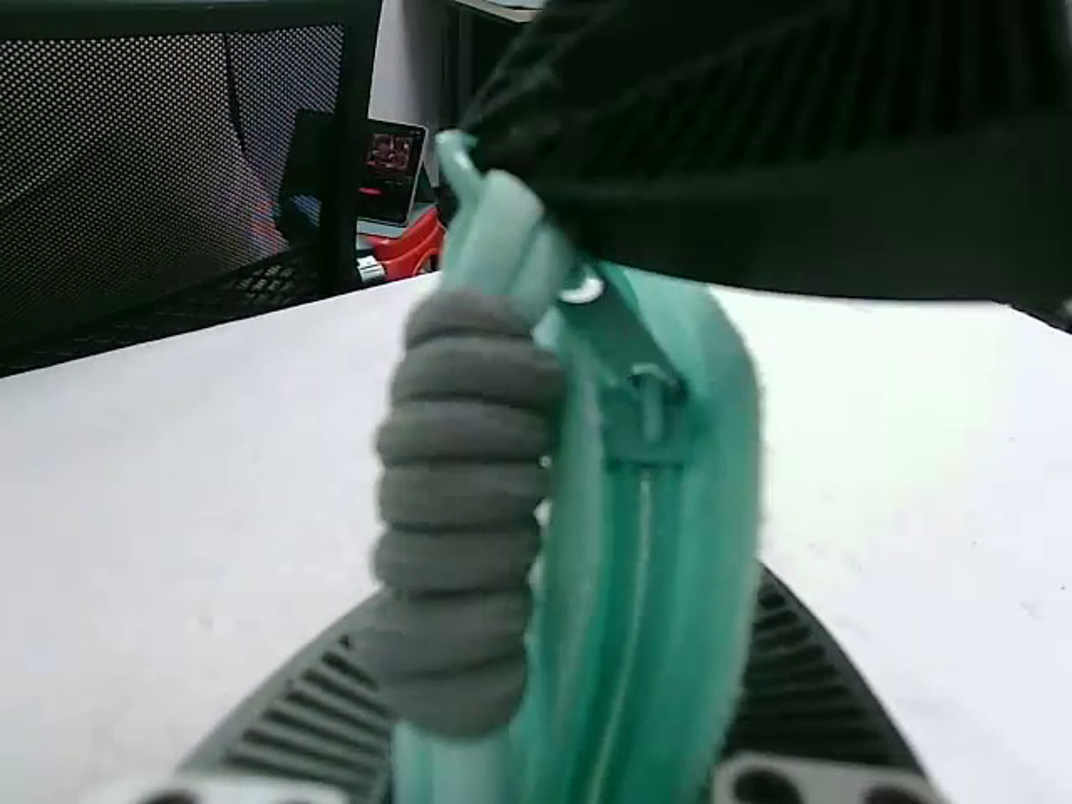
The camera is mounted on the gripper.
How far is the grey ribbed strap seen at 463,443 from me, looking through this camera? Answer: 0.07 metres or so.
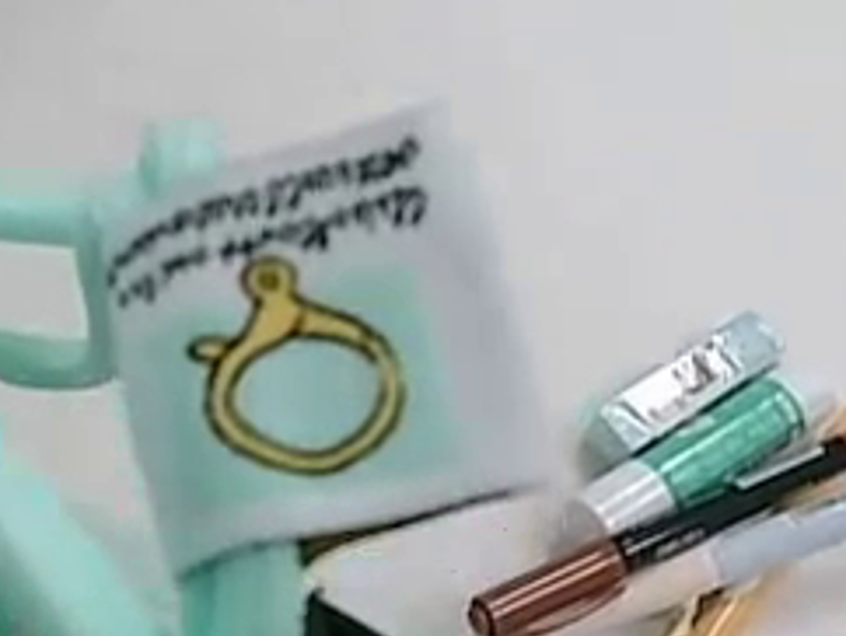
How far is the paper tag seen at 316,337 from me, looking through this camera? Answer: 0.11 metres or so.
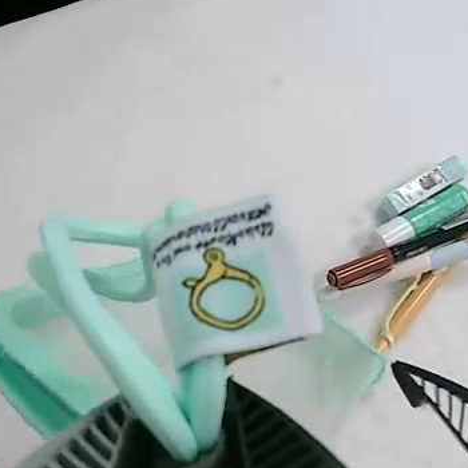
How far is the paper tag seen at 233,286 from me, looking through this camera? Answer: 0.12 metres or so.
